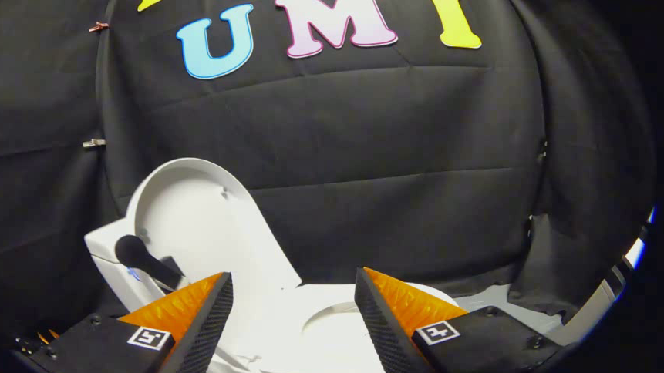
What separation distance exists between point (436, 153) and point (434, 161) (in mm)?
29

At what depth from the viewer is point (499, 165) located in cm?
73.8

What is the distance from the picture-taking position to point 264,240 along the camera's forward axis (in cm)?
53.8

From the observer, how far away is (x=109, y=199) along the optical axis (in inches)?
30.62

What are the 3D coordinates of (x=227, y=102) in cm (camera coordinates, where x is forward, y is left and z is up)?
(74.4, 34.2, 32.3)

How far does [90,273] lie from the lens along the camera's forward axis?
65.8cm

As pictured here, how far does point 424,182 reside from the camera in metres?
0.776

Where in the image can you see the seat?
[325, 343]

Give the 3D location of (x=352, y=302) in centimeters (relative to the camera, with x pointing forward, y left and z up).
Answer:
(51.1, -5.5, -29.7)

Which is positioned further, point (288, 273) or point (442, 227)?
point (442, 227)

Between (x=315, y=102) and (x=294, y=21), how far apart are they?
0.340m

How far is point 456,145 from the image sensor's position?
735mm

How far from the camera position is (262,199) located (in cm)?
82.7

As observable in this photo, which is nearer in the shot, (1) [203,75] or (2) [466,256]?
(1) [203,75]

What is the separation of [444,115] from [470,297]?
2.674 feet

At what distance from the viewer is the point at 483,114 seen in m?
0.698

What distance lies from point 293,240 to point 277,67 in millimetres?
669
